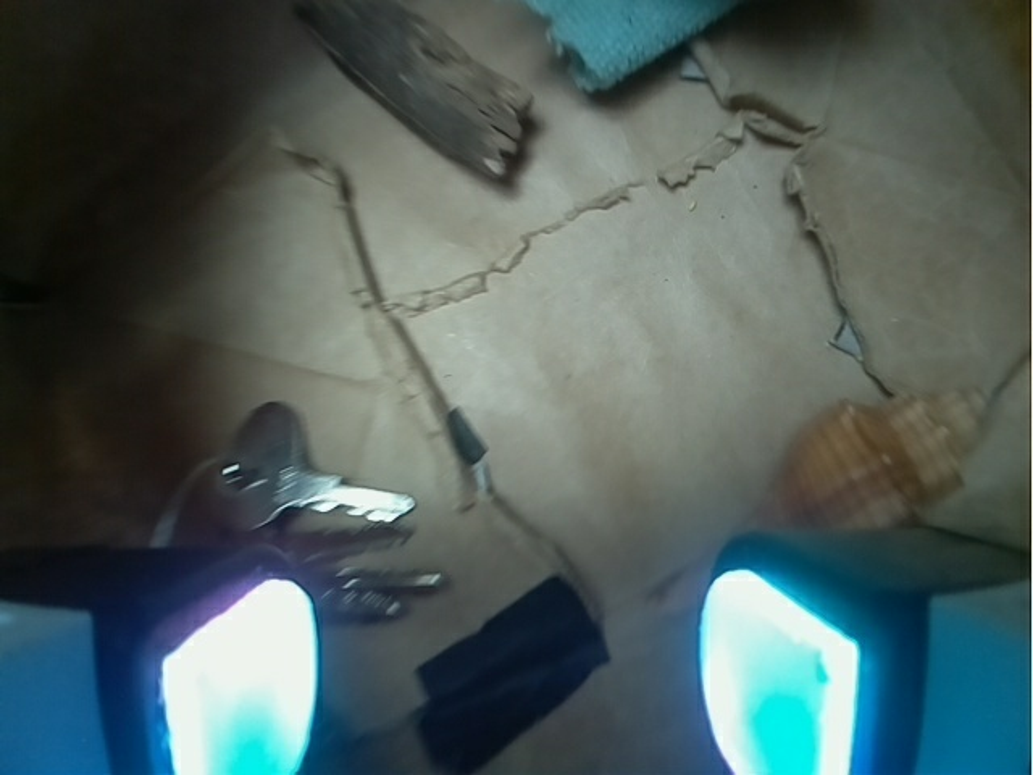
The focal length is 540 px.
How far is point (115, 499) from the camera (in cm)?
14.5
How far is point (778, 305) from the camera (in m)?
0.13
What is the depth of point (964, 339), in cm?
12.1
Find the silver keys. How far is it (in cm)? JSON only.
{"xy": [322, 493], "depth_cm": 14.1}
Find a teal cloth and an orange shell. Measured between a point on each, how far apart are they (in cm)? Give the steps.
Teal cloth: pixel (622, 28), depth ≈ 11.4 cm
Orange shell: pixel (885, 462), depth ≈ 10.4 cm
Difference across the image ≈ 10.8 cm
Depth difference = 11.4 − 10.4 = 1.0 cm
Straight-line distance = √(difference across the image² + depth difference²) = √(10.8² + 1.0²) = 10.8 cm
